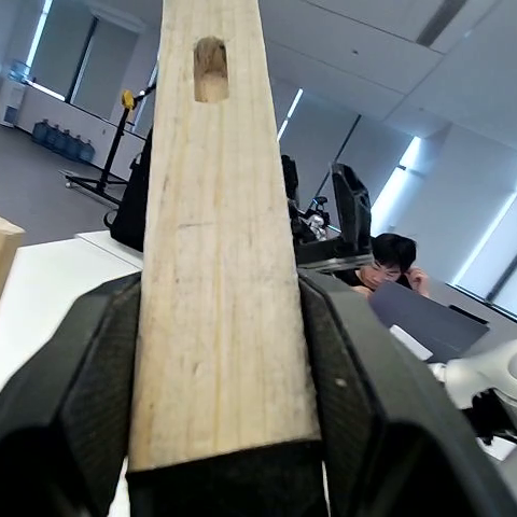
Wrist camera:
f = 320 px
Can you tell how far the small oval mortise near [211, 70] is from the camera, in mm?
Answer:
Roughly 114 millimeters.
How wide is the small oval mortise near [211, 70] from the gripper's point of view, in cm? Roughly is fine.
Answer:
About 1 centimeter across.
